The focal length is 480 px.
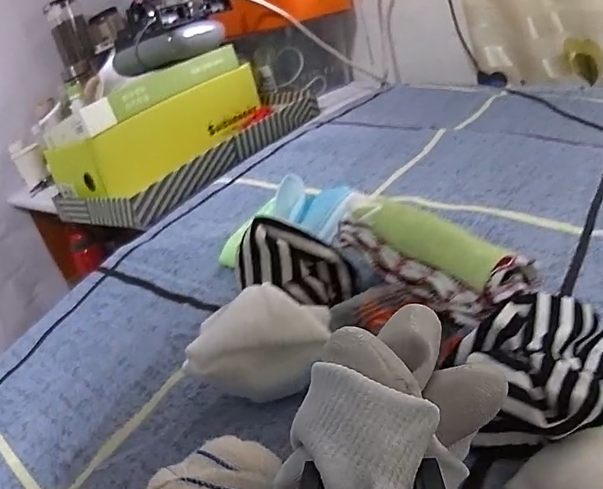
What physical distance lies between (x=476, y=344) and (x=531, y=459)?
0.165ft

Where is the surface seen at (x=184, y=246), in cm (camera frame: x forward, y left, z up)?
(38.2, 9.4, 0.1)

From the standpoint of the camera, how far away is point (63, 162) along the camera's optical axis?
565mm

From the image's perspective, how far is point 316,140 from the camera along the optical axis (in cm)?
52.5

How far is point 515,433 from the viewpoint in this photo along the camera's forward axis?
15.6 cm

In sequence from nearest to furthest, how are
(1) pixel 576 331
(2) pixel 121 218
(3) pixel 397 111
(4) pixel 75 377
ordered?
1. (1) pixel 576 331
2. (4) pixel 75 377
3. (2) pixel 121 218
4. (3) pixel 397 111

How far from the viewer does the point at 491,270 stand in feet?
0.630

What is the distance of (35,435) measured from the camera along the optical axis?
25.2 cm

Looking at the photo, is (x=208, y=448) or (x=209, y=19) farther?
(x=209, y=19)

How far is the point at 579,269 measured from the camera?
24.7 centimetres

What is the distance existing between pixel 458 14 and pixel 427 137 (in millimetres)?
327

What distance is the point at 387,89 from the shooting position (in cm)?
67.5

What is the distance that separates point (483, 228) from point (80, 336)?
29.7 centimetres

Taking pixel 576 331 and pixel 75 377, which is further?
pixel 75 377

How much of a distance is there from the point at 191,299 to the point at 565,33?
22.17 inches

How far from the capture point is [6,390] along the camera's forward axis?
11.91 inches

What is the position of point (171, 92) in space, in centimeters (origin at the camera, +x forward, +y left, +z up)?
(56.9, 16.4, 19.5)

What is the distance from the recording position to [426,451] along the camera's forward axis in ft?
0.347

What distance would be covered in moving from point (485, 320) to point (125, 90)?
49.5cm

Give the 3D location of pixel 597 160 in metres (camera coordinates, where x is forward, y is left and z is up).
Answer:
(0.361, -0.251, 0.087)

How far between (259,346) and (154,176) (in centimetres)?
42.7

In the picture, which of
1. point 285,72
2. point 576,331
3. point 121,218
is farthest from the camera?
point 285,72
